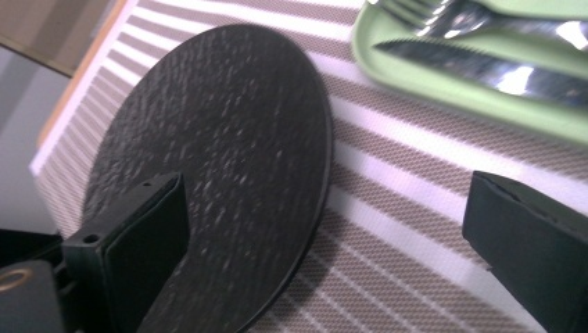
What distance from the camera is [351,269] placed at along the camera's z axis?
14.2 centimetres

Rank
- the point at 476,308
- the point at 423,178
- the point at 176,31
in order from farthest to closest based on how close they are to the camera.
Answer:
1. the point at 176,31
2. the point at 423,178
3. the point at 476,308

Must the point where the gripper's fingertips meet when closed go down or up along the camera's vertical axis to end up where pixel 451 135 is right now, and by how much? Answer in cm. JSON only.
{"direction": "up", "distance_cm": 2.2}

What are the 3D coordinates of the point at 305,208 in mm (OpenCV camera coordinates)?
(5, 20, 142)

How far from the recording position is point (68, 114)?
0.350 metres

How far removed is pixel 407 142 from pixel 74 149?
33.6 cm

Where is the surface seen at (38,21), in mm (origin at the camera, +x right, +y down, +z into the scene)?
(-913, -517, 1066)

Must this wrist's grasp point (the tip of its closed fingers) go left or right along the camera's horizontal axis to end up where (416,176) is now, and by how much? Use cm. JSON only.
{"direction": "right", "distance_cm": 4.7}

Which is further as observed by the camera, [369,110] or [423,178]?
[369,110]

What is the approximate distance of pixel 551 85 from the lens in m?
0.121

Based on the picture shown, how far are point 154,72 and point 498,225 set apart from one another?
247 mm

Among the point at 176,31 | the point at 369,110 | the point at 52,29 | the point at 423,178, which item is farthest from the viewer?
the point at 52,29

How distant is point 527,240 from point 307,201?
88mm

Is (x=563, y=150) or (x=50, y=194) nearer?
(x=563, y=150)

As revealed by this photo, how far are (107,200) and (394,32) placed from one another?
226 millimetres

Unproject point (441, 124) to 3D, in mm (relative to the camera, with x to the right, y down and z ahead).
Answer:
(69, -20, 141)

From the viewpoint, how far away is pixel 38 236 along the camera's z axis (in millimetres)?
1062

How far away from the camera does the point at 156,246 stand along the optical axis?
7.2 centimetres

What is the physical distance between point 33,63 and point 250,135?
1.336 meters

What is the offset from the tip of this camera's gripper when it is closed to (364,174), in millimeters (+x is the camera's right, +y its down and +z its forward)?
(26, -4, 39)

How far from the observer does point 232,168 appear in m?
0.186

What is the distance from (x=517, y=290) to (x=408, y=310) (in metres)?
0.059

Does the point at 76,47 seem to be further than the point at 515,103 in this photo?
Yes

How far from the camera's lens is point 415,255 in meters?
0.131

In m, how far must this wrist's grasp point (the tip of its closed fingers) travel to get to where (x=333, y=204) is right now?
0.045

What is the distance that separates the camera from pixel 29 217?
1.195 meters

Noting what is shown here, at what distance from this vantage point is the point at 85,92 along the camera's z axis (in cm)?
34.6
